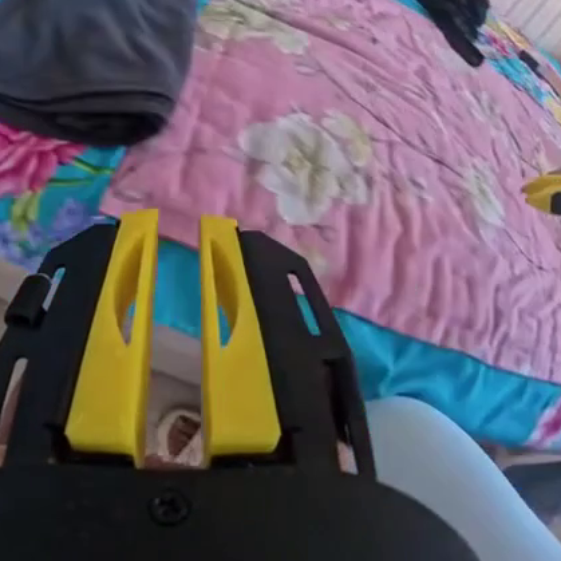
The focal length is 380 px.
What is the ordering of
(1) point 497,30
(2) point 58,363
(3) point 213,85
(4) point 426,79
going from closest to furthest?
(2) point 58,363 < (3) point 213,85 < (4) point 426,79 < (1) point 497,30

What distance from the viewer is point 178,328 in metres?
0.311

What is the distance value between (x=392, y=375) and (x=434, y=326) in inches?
2.51

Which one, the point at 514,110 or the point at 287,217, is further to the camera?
the point at 514,110

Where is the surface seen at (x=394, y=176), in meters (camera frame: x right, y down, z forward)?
(0.126, -0.107, 0.392)

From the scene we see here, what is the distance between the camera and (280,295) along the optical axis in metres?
0.095

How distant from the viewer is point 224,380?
7.5 centimetres

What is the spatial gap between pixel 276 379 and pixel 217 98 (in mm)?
311

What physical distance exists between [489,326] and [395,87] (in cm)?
33.5

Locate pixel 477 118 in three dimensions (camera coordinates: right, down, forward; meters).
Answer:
(0.371, -0.268, 0.607)

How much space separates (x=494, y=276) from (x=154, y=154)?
399 millimetres

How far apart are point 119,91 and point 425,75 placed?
1.717 ft

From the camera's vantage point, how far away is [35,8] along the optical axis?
26.4cm

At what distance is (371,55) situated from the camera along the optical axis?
498mm

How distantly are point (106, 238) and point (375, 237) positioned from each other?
0.287 m

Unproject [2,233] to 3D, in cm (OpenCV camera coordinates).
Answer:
(-23.6, -3.3, 26.1)

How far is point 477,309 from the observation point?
391 millimetres

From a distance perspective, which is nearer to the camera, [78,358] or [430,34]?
[78,358]

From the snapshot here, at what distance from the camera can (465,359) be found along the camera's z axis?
38.4 cm

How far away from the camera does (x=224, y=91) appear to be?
0.326m

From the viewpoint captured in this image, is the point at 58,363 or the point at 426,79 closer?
the point at 58,363

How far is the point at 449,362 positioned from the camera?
378 mm

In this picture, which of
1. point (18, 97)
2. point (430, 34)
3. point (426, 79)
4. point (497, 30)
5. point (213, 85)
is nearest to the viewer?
point (18, 97)
